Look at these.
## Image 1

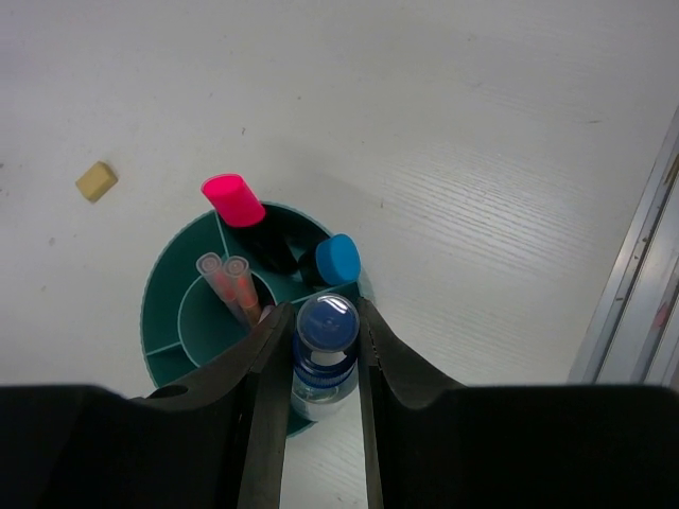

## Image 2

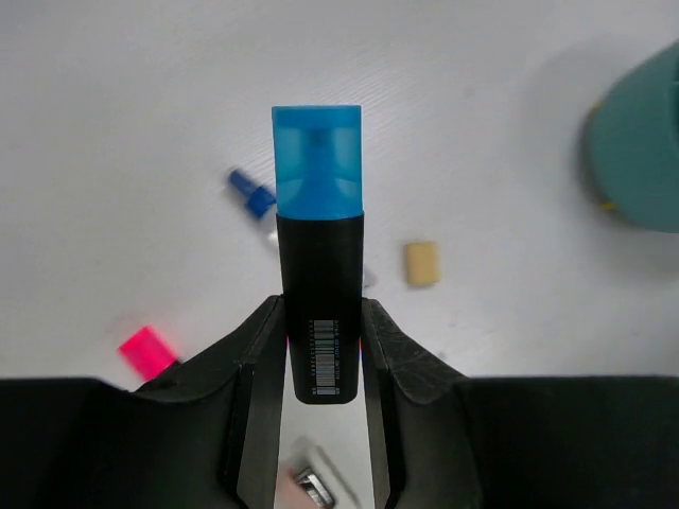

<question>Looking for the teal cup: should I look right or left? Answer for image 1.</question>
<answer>Left.</answer>
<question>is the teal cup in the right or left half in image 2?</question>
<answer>Right.</answer>
